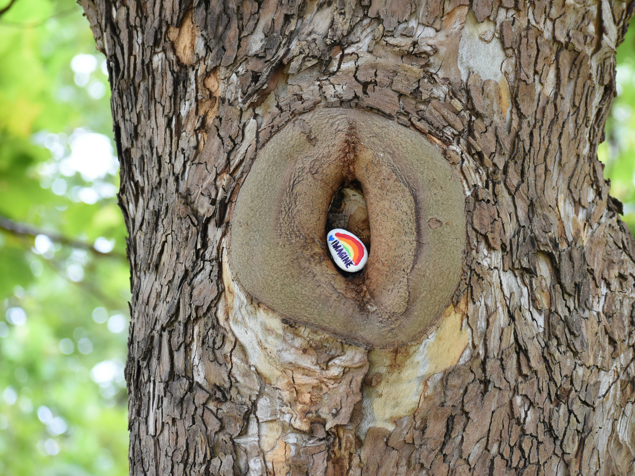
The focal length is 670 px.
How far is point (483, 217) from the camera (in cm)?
80.7
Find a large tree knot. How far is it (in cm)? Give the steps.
Pixel: (393, 227)
Edges: (256, 158), (449, 302)
Size in the image = sqrt((449 - 256)^2 + (302 - 158)^2) = 241 px
Physical size ≈ 27.6 cm
Depth = focal length * physical size / size in the image = 670 * 27.6 / 241 = 76.7 cm
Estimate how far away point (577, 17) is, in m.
0.899
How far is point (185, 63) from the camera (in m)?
0.885
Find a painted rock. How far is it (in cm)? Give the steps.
Pixel: (346, 250)
Edges: (331, 230), (361, 268)
Size in the image = sqrt((361 - 331)^2 + (268 - 230)^2) = 48 px
Physical size ≈ 5.7 cm
Depth = focal length * physical size / size in the image = 670 * 5.7 / 48 = 79.6 cm
